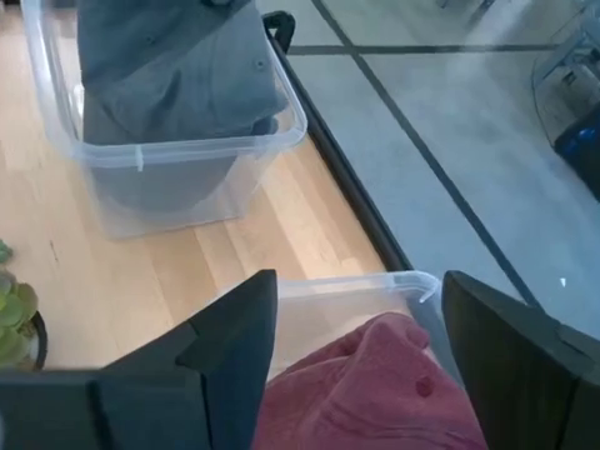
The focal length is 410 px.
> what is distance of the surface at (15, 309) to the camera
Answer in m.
roughly 0.280 m
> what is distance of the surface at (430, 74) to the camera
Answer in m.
roughly 2.378 m
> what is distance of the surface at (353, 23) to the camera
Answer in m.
roughly 2.404 m
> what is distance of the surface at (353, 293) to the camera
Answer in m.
roughly 0.284 m
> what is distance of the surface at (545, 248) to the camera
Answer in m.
roughly 1.904 m
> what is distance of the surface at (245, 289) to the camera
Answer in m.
roughly 0.092 m
